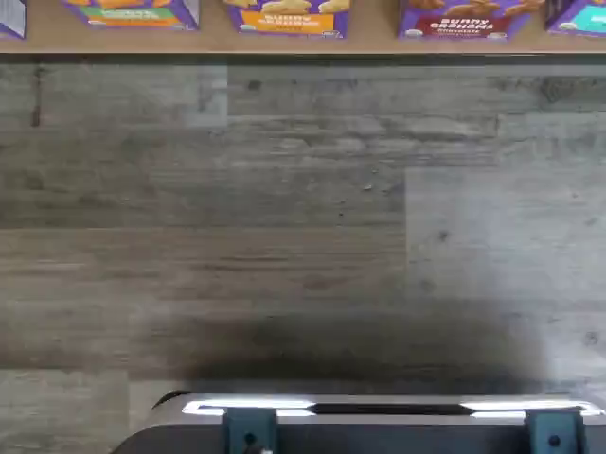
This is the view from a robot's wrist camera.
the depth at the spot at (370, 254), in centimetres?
79.2cm

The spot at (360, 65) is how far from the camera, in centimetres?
79.1cm

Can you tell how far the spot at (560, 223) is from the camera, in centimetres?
78.6cm

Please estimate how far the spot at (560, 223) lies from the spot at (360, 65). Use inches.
13.8in

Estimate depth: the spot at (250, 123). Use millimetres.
795mm

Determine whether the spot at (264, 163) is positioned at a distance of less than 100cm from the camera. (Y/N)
Y

